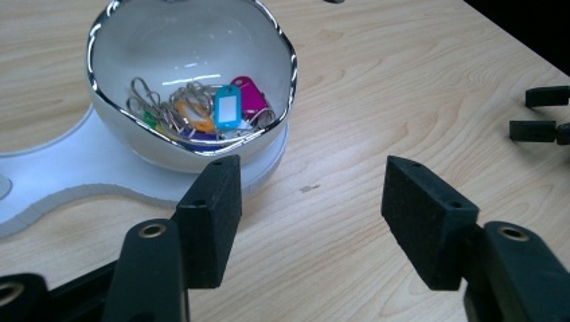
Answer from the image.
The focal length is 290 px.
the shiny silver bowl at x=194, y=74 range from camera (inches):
9.6
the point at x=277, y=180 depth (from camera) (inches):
9.9
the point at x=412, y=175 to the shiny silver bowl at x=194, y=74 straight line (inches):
8.2
